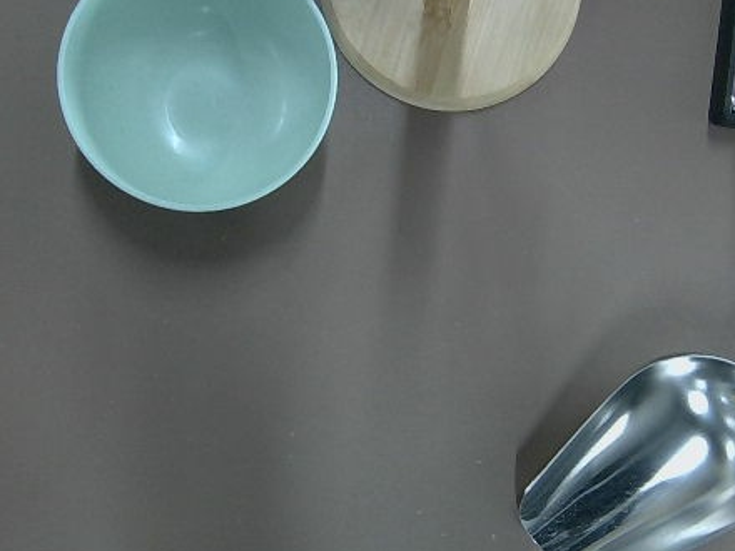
**Question:** If I'm looking through this camera, how far away is the spot at 139,20?
(1) 26 centimeters (2) 40 centimeters (3) 10 centimeters (4) 16 centimeters
**Answer:** (2) 40 centimeters

**Question:** How much distance separates the camera from the spot at 206,286?
(1) 14 centimeters (2) 43 centimeters (3) 24 centimeters
**Answer:** (2) 43 centimeters

**Question:** How far does the spot at 359,161 sit from the spot at 139,20?
(1) 7 centimeters (2) 3 centimeters (3) 2 centimeters (4) 14 centimeters
**Answer:** (4) 14 centimeters

**Question:** The spot at 177,162 is how far from the spot at 206,286?
(1) 7 centimeters (2) 12 centimeters
**Answer:** (1) 7 centimeters

**Question:** Can you estimate how far the spot at 600,438 is from the spot at 425,493?
(1) 10 centimeters (2) 18 centimeters
**Answer:** (1) 10 centimeters

**Question:** Camera-to-spot at 359,161 range?
(1) 5 centimeters (2) 21 centimeters (3) 10 centimeters (4) 44 centimeters
**Answer:** (4) 44 centimeters

**Question:** The spot at 425,493 is how far from the camera?
(1) 28 centimeters (2) 43 centimeters (3) 66 centimeters (4) 100 centimeters
**Answer:** (2) 43 centimeters

